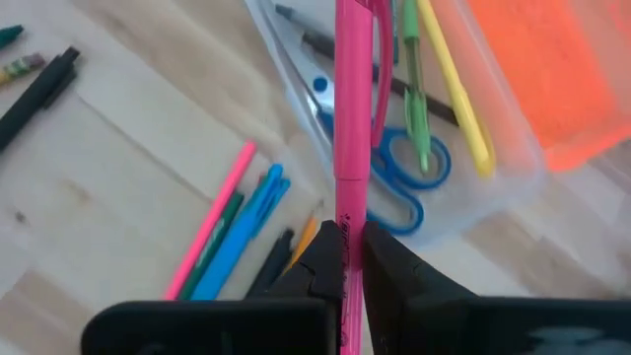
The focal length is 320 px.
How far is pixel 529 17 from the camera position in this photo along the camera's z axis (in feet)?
0.854

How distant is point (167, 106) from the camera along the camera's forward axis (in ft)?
0.694

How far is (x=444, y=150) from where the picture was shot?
0.220m

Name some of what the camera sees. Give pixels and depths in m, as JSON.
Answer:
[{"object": "green pen", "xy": [414, 94], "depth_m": 0.216}, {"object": "pink marker", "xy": [352, 118], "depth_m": 0.094}, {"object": "yellow pen", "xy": [455, 83], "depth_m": 0.219}]

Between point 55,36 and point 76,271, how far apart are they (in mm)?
151

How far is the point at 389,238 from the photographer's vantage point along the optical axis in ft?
0.296

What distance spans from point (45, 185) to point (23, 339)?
8.9 centimetres

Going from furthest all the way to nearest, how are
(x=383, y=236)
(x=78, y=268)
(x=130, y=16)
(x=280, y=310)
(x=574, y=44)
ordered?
(x=574, y=44), (x=130, y=16), (x=78, y=268), (x=383, y=236), (x=280, y=310)

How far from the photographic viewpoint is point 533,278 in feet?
0.777

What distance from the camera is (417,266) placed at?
0.072 m

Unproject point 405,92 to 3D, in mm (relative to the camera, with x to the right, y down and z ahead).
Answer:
(62, -60, 222)

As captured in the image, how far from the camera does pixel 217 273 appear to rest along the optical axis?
19.5 centimetres

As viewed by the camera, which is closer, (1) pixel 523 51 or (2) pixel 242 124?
(2) pixel 242 124

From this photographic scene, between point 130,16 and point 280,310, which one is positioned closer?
point 280,310

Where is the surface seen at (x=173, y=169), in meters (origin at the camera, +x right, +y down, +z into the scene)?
(-0.093, -0.007, 0.208)

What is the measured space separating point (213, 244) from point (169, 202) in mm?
40

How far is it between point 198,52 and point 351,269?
0.193m

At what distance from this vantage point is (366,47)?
0.092 meters
